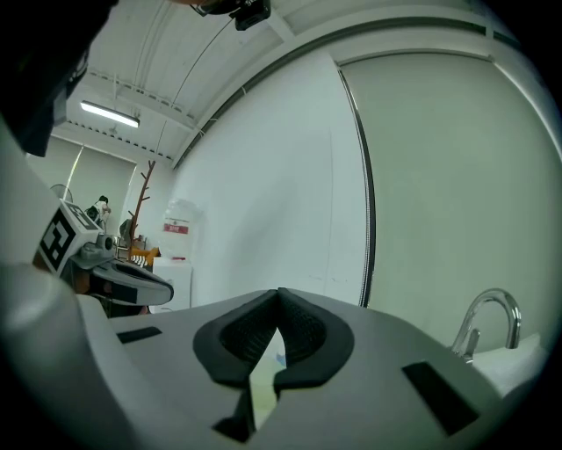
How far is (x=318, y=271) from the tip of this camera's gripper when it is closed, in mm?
285

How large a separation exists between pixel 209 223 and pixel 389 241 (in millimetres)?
953

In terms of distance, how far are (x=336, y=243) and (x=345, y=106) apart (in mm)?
520

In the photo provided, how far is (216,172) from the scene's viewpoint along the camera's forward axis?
0.93 m

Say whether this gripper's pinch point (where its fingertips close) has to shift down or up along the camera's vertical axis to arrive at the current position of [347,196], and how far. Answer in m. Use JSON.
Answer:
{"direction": "up", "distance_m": 0.126}

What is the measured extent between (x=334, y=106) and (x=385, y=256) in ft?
1.97

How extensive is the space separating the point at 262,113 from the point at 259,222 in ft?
2.50

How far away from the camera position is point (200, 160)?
135.6 cm

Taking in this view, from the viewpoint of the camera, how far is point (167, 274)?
2.350 ft

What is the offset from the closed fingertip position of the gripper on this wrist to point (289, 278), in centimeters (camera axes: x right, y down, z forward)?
(3.2, 12.4, 29.9)

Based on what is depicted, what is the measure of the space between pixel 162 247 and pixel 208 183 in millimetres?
614

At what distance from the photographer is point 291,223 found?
443 millimetres

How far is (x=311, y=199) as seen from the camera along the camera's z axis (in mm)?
414

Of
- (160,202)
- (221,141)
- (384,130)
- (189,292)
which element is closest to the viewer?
(384,130)

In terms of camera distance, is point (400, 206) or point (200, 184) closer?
point (400, 206)

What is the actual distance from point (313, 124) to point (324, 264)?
540 millimetres

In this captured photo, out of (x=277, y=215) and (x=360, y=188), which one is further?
(x=277, y=215)

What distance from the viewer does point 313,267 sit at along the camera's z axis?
366 mm

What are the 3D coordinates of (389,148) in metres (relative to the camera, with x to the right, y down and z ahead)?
(0.424, -0.294, 0.395)

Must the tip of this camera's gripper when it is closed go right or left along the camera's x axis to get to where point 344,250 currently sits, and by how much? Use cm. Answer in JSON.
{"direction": "right", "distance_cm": 17.2}

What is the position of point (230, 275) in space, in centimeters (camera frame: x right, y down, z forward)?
(-24.3, 25.2, 58.6)

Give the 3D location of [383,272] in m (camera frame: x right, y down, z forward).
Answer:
(0.326, 0.158, 0.350)

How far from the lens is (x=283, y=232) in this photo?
455 millimetres

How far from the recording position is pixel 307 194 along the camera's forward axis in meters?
0.42

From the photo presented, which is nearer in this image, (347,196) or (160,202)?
(347,196)

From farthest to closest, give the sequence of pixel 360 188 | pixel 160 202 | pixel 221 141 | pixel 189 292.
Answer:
pixel 160 202 > pixel 221 141 > pixel 189 292 > pixel 360 188

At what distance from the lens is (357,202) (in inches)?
12.80
